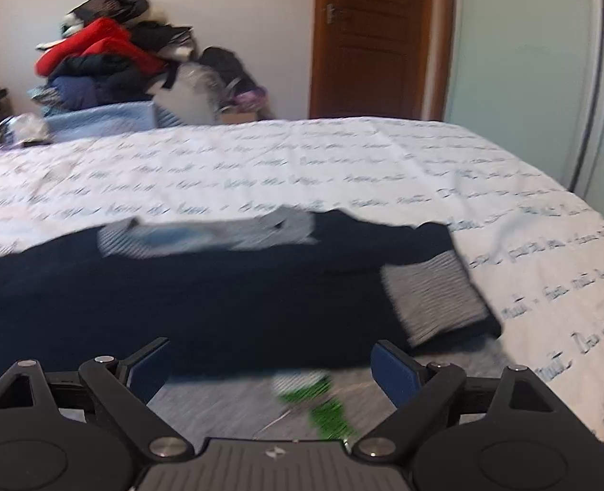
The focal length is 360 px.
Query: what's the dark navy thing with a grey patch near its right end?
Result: it's a piece of folded clothing, like a sweater or top.
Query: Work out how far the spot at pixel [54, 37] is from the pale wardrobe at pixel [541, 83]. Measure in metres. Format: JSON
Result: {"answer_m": 2.79}
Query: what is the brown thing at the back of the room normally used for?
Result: it's a door, used for getting in and out of the room or closing it off.
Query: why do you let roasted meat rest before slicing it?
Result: so it keeps its juices
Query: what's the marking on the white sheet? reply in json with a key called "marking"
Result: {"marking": "rows of handwriting-style text"}
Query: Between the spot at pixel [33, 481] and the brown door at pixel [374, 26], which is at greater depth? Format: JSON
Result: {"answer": "brown door at pixel [374, 26]"}
